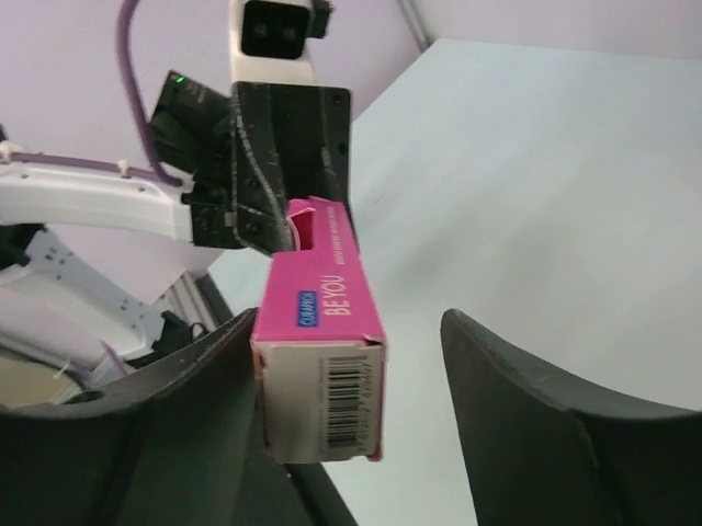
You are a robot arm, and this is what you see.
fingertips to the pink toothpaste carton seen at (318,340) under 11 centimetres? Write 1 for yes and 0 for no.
1
